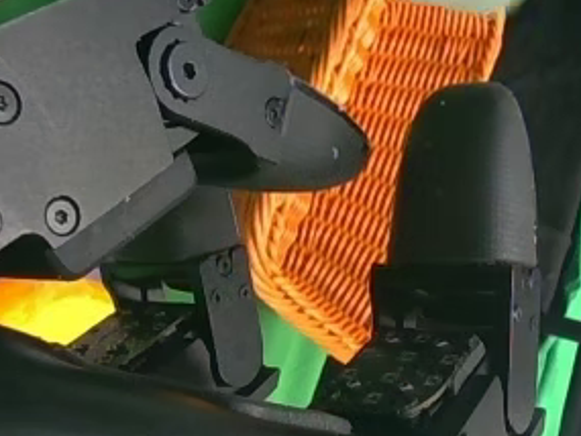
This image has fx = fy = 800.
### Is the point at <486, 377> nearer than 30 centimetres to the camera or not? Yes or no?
yes

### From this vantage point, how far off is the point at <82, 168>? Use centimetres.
approximately 10.7 centimetres

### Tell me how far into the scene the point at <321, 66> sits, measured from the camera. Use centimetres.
approximately 35.2 centimetres

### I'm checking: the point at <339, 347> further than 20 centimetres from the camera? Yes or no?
yes

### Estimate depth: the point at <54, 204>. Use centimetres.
approximately 10.4 centimetres

